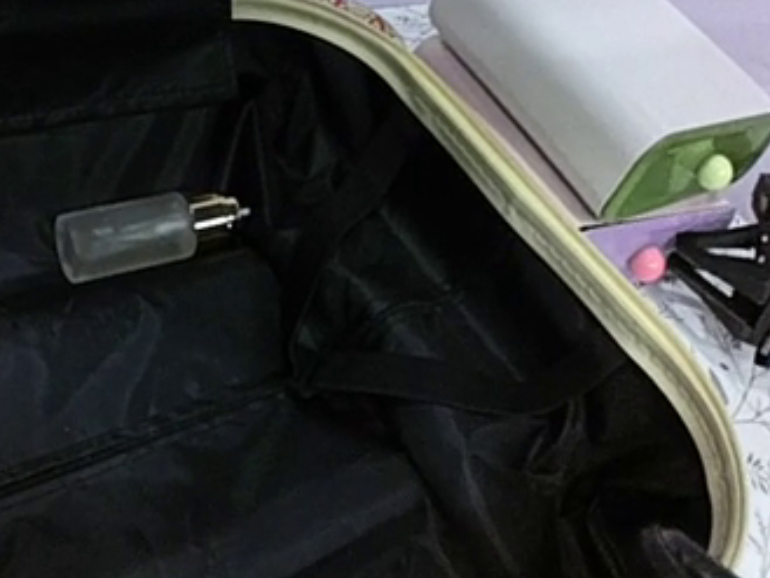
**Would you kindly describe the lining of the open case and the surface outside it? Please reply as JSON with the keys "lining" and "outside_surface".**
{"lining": "black fabric", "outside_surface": "white with a grey leafy pattern"}

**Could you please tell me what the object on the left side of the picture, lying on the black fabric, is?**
It is a small frosted bottle with a shiny gold-coloured top.

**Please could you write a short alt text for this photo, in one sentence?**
An open, black-lined case with a pale rim holds a small frosted bottle, with a white and green box and other items beside it.

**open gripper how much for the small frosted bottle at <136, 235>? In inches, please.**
1.5

